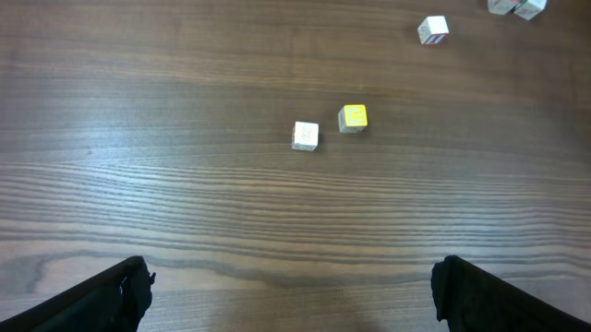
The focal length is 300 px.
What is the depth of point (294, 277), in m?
0.375
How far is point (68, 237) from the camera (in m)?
0.352
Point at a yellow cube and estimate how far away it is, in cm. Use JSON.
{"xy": [352, 114], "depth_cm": 40.0}
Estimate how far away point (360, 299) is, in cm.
38.0
